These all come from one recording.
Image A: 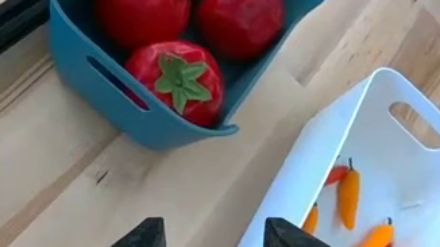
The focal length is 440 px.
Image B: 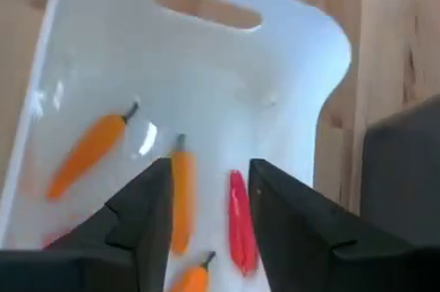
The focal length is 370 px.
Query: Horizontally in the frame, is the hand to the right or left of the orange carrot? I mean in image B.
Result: right
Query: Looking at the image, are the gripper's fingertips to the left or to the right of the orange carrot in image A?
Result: left
